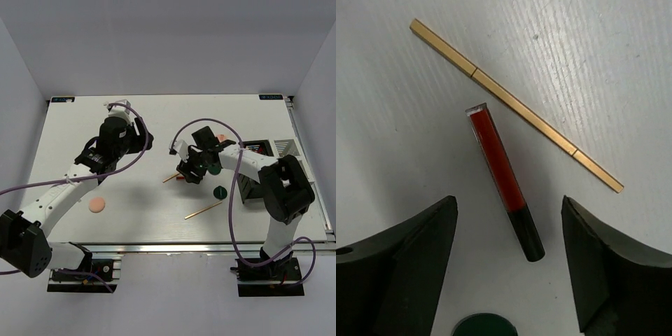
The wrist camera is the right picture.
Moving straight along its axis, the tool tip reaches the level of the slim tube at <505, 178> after 0.8 inches.
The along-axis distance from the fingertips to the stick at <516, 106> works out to 1.9 inches.
